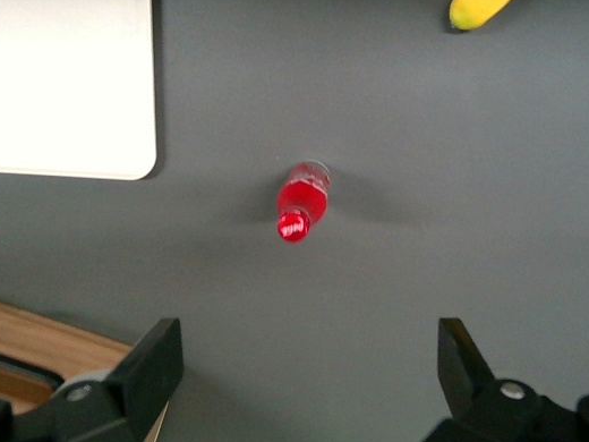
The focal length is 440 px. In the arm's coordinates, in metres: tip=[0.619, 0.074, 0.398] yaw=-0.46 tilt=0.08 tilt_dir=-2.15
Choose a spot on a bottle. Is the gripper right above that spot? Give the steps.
Bottle: at (302, 193)
Going straight down, the gripper lands at: (328, 153)
Offset right in the image ~ -0.023 m
Offset up in the image ~ -0.019 m
Image right, in the arm's axes = (cos(yaw), sin(yaw)) = (cos(-0.46), sin(-0.46)) = (0.896, -0.444)
Image up, in the arm's axes = (-sin(yaw), cos(yaw)) = (0.444, 0.896)
Move = offset right * image right + offset up * image up = -0.023 * (0.896, -0.444) + (-0.019) * (0.444, 0.896) = (-0.029, -0.007) m
Goal = tip + move = (0.619, 0.074) + (-0.029, -0.007) = (0.590, 0.067) m
Distance to move = sqrt((-0.029)**2 + (-0.007)**2) = 0.030 m
Lined up (within 0.02 m)? 0.030 >= 0.02, so no
